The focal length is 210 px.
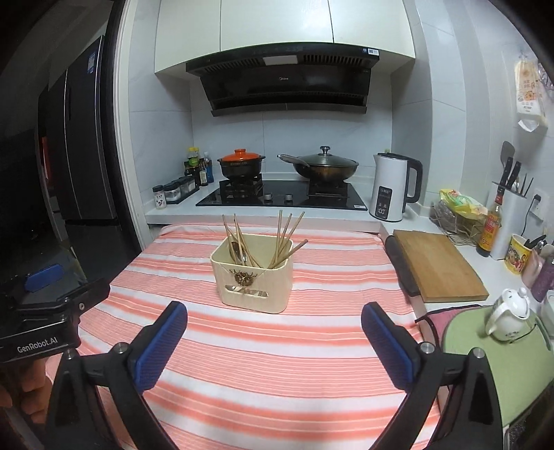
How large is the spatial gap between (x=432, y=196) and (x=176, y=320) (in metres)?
0.978

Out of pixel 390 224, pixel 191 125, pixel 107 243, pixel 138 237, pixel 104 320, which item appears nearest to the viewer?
pixel 104 320

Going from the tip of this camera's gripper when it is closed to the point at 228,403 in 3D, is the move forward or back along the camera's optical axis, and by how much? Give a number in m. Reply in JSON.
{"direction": "forward", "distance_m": 0.139}

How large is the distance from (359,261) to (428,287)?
0.249 m

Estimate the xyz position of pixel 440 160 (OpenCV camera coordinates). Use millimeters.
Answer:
(686, -324, 626)

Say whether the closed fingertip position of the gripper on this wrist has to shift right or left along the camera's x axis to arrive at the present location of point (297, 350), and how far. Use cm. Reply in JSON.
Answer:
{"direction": "right", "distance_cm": 4.6}

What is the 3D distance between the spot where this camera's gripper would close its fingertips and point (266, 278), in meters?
0.280

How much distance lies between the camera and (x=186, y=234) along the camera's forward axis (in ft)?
2.594

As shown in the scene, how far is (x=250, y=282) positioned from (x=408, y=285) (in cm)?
37.5

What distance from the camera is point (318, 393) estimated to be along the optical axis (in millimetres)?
281

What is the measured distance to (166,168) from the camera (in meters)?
1.009

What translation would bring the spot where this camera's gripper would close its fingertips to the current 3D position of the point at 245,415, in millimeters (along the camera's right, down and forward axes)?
(-46, 243, 121)

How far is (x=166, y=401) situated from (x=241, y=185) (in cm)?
95.6

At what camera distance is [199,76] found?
0.828 m

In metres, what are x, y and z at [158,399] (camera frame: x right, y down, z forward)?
(-0.203, 0.284, 0.256)

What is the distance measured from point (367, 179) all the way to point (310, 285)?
96.1 cm

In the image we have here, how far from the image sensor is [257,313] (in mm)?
455

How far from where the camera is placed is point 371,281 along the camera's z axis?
0.512 m

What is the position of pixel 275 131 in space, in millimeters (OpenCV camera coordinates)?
(15, -649, 1160)

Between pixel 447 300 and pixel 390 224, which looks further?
pixel 390 224

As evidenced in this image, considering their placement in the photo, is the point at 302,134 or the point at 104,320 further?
the point at 302,134

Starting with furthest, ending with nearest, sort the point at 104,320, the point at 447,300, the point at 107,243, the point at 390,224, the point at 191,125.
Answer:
1. the point at 191,125
2. the point at 107,243
3. the point at 390,224
4. the point at 104,320
5. the point at 447,300

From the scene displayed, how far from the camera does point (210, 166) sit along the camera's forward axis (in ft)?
4.202

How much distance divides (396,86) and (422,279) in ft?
3.545

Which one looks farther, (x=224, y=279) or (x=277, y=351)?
(x=224, y=279)

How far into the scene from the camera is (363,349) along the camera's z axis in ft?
1.137

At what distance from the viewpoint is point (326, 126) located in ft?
3.586
